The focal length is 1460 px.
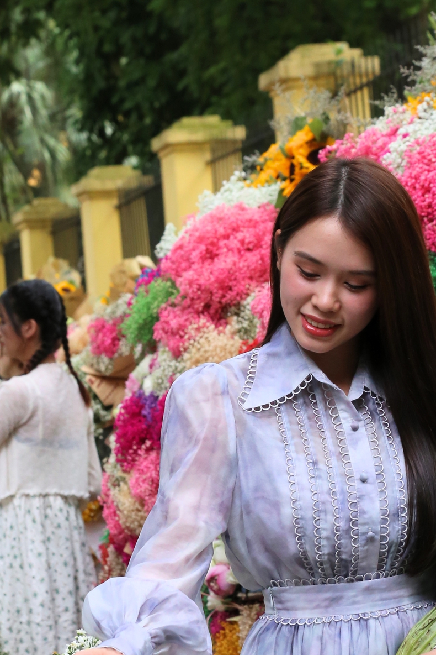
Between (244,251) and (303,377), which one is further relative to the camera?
(244,251)

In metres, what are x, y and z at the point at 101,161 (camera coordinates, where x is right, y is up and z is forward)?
(-1.29, 1.85, 16.25)

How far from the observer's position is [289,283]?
245cm

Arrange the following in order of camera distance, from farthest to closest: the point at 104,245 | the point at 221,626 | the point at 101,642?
the point at 104,245
the point at 221,626
the point at 101,642

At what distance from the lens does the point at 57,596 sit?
6.03 m

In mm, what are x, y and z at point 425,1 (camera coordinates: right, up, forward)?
(1691, 2650, 11938)

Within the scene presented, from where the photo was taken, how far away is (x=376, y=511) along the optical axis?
2370mm

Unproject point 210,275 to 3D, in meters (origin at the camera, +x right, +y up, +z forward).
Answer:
(-0.03, 0.19, 5.26)

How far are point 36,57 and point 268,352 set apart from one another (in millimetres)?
24317

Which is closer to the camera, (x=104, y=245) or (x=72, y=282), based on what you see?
(x=72, y=282)

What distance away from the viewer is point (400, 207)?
2.42 metres

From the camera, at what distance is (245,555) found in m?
2.44

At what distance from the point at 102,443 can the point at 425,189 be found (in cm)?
340

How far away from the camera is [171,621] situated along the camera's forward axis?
7.30ft

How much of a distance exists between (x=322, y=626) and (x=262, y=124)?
6702 mm

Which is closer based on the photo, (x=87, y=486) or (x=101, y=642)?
(x=101, y=642)

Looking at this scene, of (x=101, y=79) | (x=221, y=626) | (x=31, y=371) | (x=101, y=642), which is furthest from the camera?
(x=101, y=79)

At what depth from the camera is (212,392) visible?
2.42 metres

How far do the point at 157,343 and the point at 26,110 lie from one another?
66.7 feet

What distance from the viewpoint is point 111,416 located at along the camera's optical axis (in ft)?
22.8

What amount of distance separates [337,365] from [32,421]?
11.7 ft

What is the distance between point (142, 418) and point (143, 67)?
9393mm

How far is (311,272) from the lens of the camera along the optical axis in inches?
94.9
